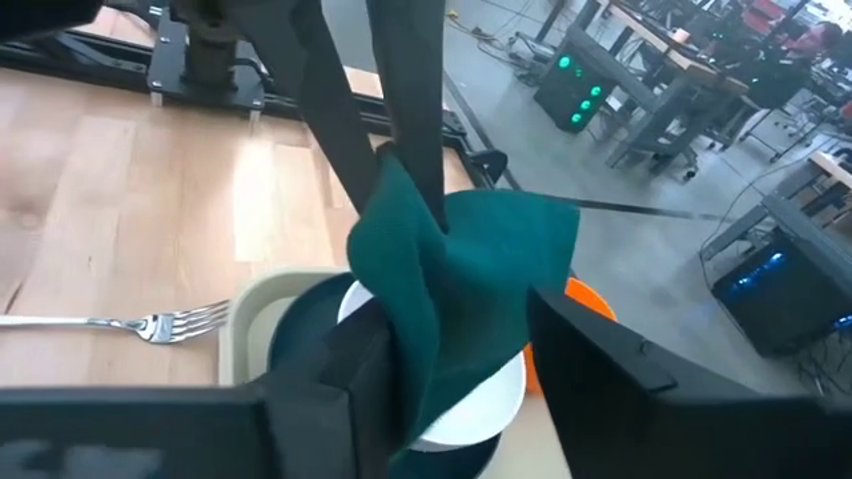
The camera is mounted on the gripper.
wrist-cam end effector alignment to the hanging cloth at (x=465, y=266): Left by 0.0 inches and up by 0.5 inches.
